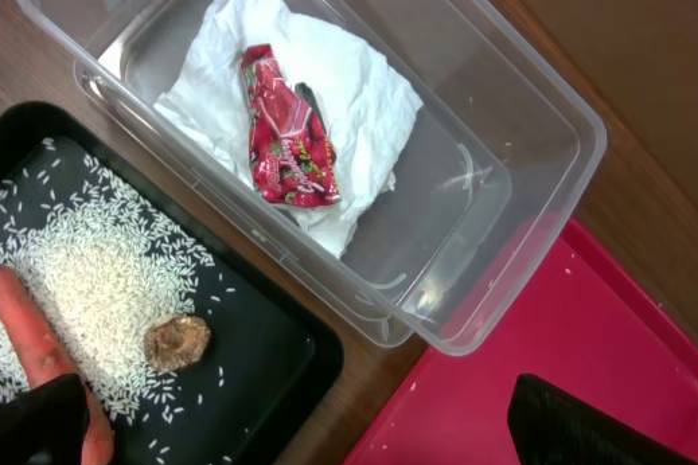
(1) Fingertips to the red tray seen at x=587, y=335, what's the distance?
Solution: The red tray is 40 cm away.
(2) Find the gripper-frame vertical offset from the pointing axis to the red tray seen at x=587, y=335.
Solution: The gripper should go 18 cm down.
